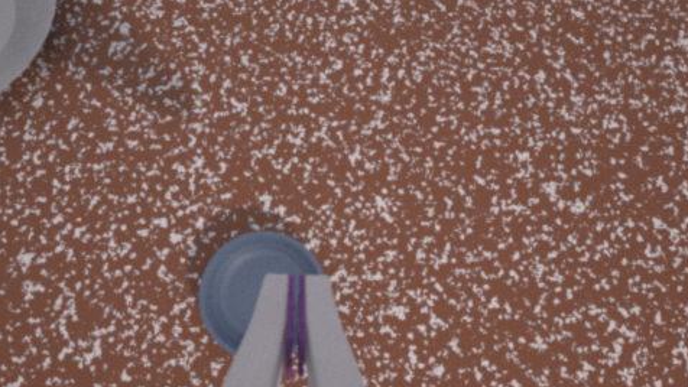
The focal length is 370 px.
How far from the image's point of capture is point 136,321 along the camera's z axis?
22.6 centimetres

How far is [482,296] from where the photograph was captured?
26.3 centimetres

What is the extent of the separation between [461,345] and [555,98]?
0.656 feet

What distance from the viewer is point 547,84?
1.029ft

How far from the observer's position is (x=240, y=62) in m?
0.284

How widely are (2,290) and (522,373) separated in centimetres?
34.7

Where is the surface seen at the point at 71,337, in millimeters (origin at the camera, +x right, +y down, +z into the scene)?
(-177, 93, 218)

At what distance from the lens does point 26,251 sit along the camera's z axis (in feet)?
0.743

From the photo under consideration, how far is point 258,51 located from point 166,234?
0.156 meters

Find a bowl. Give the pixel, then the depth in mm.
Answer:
(243, 282), 239 mm

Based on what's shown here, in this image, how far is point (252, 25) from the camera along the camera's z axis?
29.3 centimetres

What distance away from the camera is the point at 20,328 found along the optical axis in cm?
21.4

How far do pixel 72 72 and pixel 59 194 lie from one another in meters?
0.095

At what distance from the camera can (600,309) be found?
0.272m

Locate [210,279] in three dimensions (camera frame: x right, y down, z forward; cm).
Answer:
(-8.6, 5.5, 22.7)
